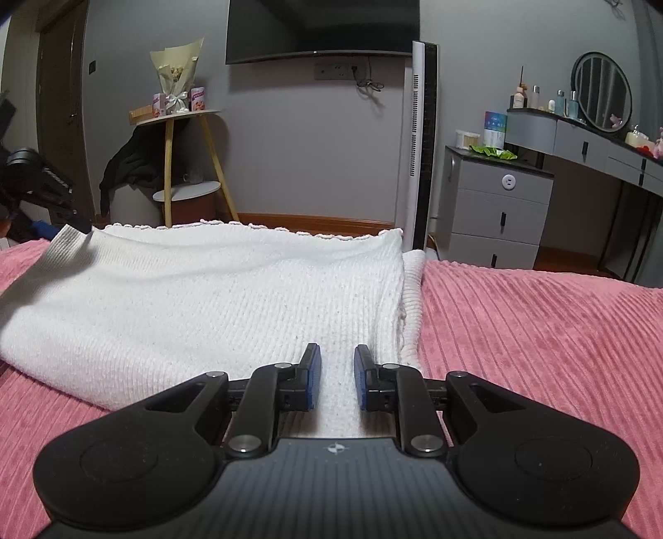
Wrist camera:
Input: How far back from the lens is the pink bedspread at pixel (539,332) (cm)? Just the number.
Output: 20.9
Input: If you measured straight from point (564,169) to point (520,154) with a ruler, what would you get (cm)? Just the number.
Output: 34.3
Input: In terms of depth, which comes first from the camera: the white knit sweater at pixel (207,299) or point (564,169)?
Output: white knit sweater at pixel (207,299)
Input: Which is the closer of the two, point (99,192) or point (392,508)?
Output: point (392,508)
